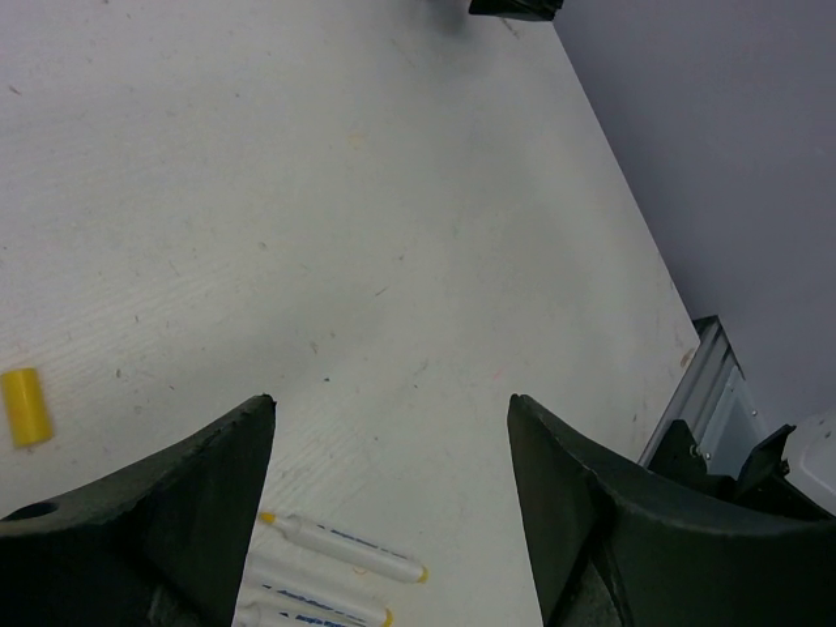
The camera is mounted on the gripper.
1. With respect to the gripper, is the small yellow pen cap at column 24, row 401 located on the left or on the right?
Left
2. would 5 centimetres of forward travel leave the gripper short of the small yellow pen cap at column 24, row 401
No
